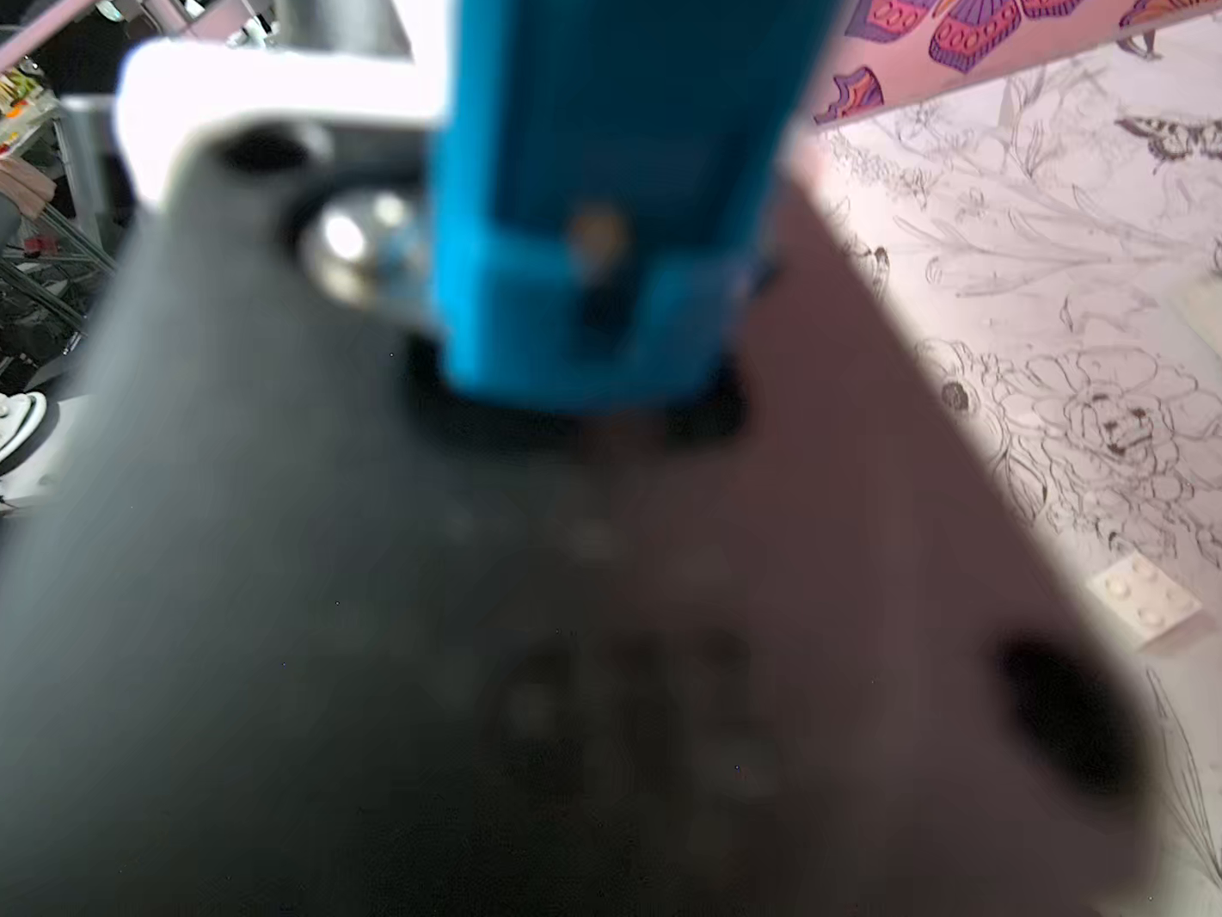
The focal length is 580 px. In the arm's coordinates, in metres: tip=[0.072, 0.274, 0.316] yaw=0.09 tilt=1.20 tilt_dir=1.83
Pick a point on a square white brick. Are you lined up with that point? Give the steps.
Square white brick: pixel (1147, 605)
Going straight down, the gripper lands at: (759, 862)
Gap right in the image: about 0.212 m
Gap up in the image: about 0.093 m
Image right, in the arm's axes = (cos(yaw), sin(yaw)) = (cos(0.09), sin(0.09)) = (0.996, 0.090)
Image up, in the arm's axes = (-sin(yaw), cos(yaw)) = (-0.090, 0.996)
Move = gap right * image right + gap up * image up = 0.212 * (0.996, 0.090) + 0.093 * (-0.090, 0.996) = (0.203, 0.112) m
Goal = tip + move = (0.072, 0.274) + (0.203, 0.112) = (0.275, 0.386) m
Distance to move = sqrt(0.203^2 + 0.112^2) = 0.232 m
Lined up (within 0.02 m)? 0.232 >= 0.02, so no
